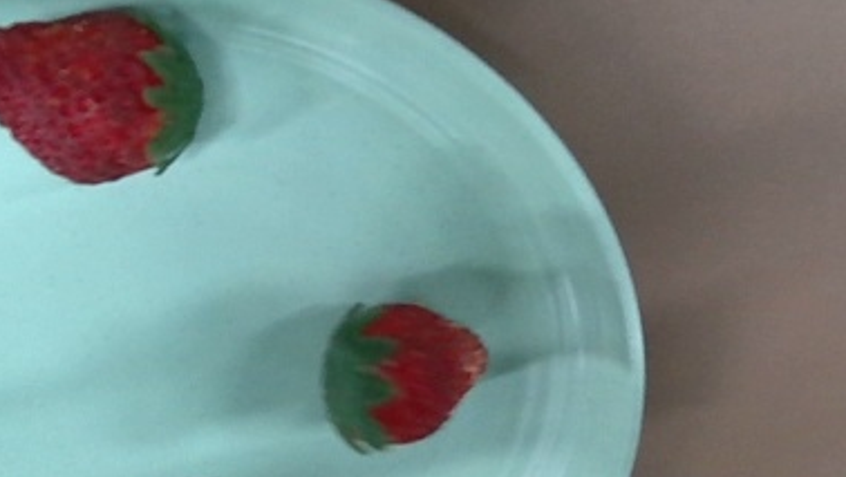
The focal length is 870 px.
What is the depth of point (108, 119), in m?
0.152
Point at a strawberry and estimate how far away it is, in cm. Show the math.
Position in the image: (92, 90)
Endpoints: (69, 19), (95, 183)
Span in pixels = sqrt((95 - 69)^2 + (183 - 19)^2) = 166 px
True span ≈ 3.0 cm
Distance = focal length * true span / span in pixels = 870 * 3.0 / 166 = 15.7 cm
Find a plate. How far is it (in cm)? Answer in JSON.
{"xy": [12, 348], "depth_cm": 18.7}
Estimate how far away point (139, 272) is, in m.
0.187
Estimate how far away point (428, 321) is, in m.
0.193
